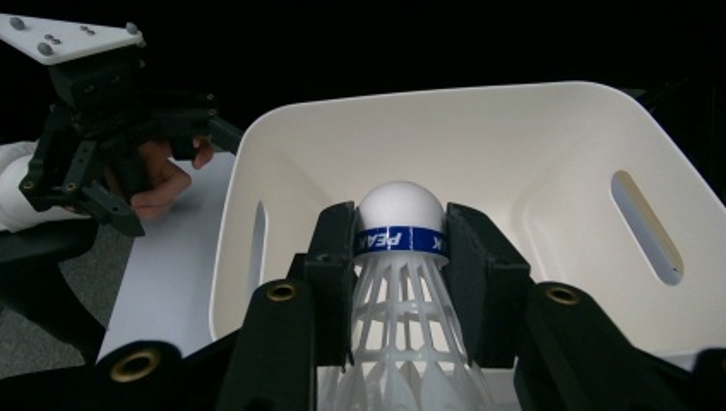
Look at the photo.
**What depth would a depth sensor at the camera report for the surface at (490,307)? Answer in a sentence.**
In camera coordinates, the surface at (490,307) has a depth of 7.5 cm.

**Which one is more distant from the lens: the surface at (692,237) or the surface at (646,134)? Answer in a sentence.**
In terms of distance to the camera, between the surface at (692,237) and the surface at (646,134) the larger belongs to the surface at (646,134).

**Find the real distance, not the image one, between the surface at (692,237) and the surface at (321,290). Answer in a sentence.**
A string stretched from the surface at (692,237) to the surface at (321,290) would measure 23.8 cm.

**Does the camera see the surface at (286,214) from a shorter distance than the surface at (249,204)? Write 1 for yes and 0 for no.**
0

